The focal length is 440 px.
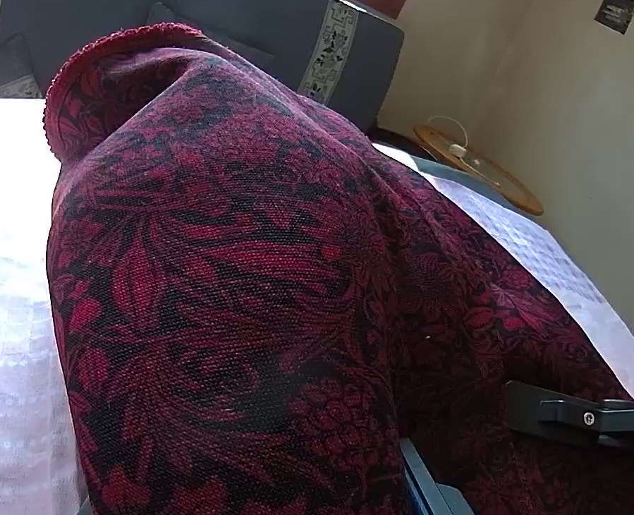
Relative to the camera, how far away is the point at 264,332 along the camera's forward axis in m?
0.093

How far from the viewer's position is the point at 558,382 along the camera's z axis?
180 millimetres

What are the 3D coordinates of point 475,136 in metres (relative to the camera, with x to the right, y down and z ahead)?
(0.780, -0.612, 1.987)

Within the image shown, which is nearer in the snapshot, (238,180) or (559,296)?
(238,180)

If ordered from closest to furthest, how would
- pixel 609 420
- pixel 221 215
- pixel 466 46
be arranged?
pixel 221 215, pixel 609 420, pixel 466 46

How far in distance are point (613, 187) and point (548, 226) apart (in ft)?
1.169

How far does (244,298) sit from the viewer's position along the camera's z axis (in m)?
0.094

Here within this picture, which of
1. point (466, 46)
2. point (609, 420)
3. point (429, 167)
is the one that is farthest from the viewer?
point (466, 46)

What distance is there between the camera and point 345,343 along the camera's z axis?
0.101 m

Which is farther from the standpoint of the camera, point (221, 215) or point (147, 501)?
point (221, 215)

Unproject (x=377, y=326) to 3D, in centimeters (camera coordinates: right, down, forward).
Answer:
(1.6, 1.8, 11.2)

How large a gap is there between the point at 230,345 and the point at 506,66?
85.47 inches

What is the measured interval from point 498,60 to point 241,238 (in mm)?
2117

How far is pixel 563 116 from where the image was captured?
160.5cm

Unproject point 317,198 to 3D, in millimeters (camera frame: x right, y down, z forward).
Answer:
(0, -16, 117)

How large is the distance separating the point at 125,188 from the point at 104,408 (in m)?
0.054

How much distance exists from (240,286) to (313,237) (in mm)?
24

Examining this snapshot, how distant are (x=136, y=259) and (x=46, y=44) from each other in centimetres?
118.6

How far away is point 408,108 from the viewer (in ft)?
5.779

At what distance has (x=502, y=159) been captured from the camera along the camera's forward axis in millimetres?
1869

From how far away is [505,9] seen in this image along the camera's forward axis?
1611mm

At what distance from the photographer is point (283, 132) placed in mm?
129

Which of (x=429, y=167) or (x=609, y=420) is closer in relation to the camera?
(x=609, y=420)
